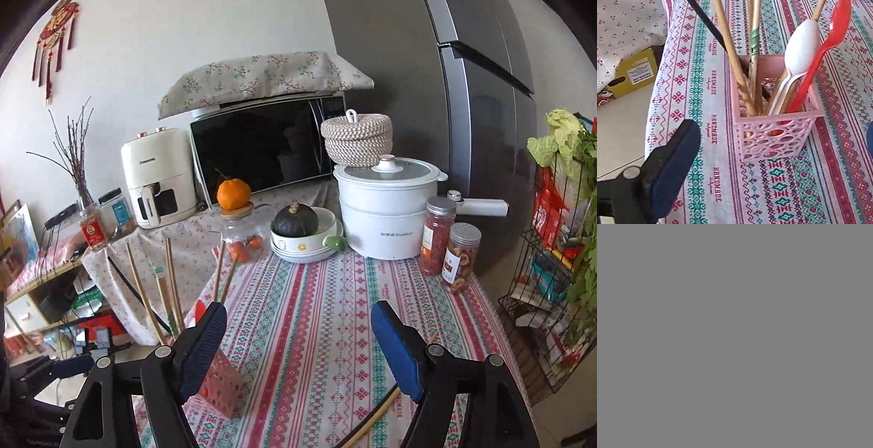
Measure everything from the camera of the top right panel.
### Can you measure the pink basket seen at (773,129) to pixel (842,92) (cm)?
16.8 cm.

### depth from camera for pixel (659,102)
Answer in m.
0.316 m.

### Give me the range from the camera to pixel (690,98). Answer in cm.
32.0 cm.

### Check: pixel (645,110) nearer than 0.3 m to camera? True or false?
False.

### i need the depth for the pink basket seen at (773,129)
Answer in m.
0.212 m.

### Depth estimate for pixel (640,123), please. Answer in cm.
65.3 cm.

